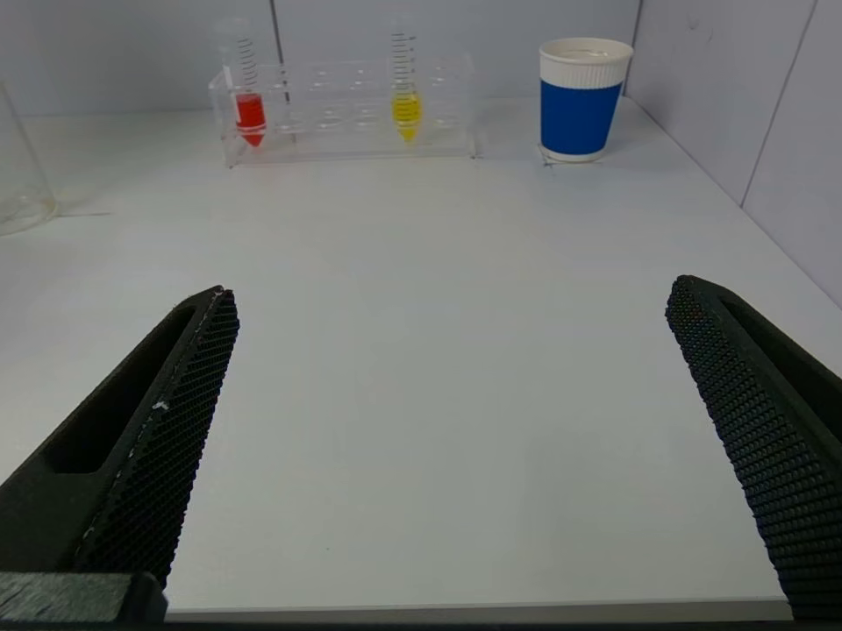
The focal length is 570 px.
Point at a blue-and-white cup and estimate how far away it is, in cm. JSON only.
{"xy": [585, 62], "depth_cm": 45.4}
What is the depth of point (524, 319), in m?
0.343
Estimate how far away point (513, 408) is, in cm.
28.7
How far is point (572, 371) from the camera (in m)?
0.307
